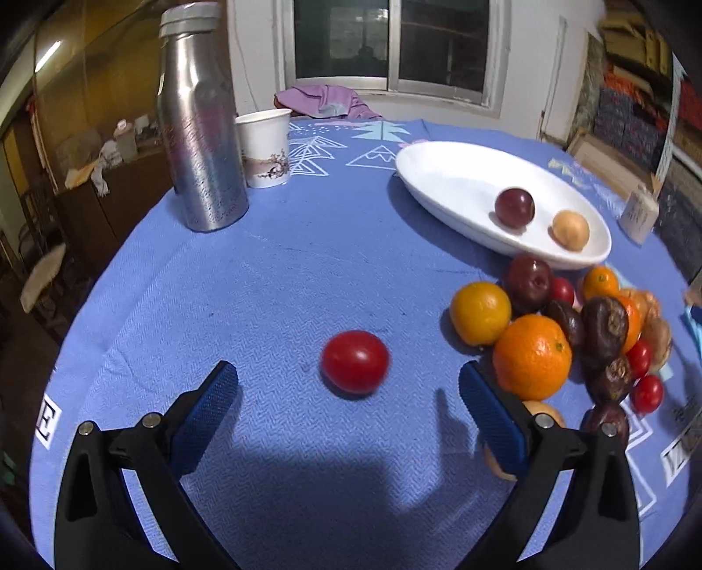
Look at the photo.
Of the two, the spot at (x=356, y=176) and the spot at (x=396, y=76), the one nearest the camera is the spot at (x=356, y=176).
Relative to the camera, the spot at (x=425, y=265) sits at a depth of 19 cm.
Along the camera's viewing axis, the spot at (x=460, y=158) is 31 cm out.
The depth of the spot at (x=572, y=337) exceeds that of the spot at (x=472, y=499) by 3 cm.
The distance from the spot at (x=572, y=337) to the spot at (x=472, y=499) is 10 cm.
